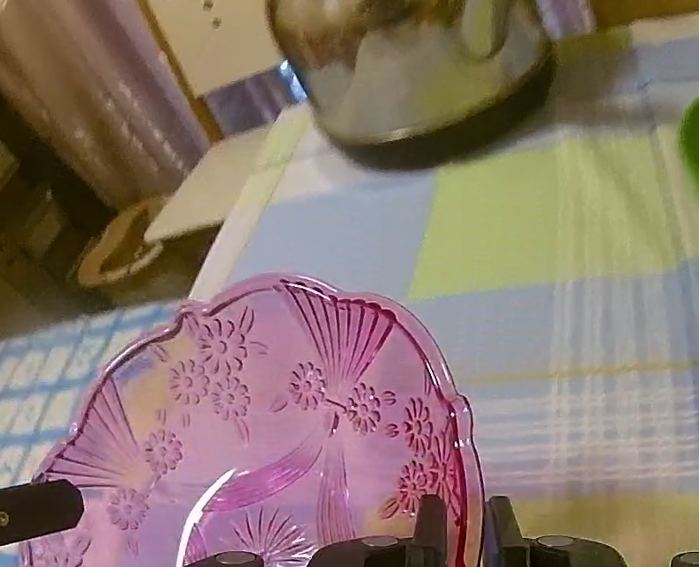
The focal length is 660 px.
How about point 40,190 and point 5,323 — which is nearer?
point 5,323

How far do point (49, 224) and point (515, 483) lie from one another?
2.221m

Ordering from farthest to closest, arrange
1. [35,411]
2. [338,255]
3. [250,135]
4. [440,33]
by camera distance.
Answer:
[250,135]
[35,411]
[338,255]
[440,33]

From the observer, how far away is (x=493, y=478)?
1.031 feet

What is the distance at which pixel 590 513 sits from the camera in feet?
0.904

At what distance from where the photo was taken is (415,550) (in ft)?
0.311

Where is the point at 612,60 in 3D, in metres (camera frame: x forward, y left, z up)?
(0.542, -0.230, 0.210)

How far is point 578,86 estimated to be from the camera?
1.753 ft

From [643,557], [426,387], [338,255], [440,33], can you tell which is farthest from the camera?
[338,255]

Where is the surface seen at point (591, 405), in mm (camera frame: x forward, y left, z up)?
(317, -124, -62)

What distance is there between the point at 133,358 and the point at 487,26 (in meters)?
0.346

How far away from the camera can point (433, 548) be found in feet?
0.312

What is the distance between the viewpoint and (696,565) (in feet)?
0.252

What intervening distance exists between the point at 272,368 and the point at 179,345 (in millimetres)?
37

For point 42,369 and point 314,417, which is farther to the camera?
point 42,369

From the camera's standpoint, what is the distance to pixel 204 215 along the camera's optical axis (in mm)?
1478

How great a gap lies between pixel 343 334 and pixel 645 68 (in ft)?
1.503

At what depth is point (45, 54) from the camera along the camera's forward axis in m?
1.813

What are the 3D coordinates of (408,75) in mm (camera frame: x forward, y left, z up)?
(485, -41, 160)

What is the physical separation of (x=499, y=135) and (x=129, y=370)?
0.388 metres

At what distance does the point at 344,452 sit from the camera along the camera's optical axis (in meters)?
0.190

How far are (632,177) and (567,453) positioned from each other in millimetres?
218

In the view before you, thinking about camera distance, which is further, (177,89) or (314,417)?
(177,89)
